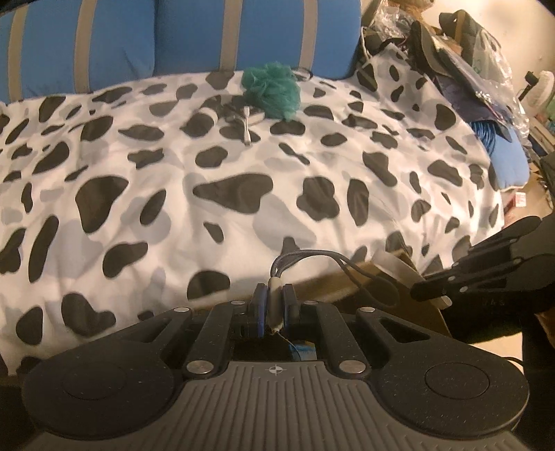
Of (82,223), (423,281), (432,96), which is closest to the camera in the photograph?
(423,281)

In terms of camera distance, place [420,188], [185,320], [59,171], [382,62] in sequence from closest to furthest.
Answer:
[185,320], [59,171], [420,188], [382,62]

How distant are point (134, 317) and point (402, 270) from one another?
299 mm

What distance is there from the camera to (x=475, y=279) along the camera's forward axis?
0.481 feet

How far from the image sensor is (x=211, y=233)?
296mm

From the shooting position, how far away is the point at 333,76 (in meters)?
0.69

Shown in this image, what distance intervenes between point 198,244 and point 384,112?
601 millimetres

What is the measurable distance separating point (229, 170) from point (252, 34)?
1.499 ft

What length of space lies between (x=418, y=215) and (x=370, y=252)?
12.7cm

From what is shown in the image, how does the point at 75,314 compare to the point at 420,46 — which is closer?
the point at 75,314

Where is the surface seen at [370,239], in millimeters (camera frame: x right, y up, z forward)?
(144, -13, 369)

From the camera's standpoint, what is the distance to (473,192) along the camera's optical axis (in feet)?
1.53

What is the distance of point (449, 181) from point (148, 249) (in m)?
0.57

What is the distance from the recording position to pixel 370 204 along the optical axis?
0.38m

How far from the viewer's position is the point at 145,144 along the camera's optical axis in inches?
14.84

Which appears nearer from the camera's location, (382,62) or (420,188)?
(420,188)

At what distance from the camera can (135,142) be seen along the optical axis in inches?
14.80

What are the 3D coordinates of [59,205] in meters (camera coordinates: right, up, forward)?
(-0.295, 0.035, 0.259)

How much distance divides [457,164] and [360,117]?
0.27 m

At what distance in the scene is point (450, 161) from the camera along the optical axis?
0.49m

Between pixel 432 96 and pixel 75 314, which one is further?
pixel 432 96

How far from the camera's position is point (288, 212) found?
34.1cm

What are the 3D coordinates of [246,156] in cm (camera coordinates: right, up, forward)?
(-4.5, 11.9, 39.5)
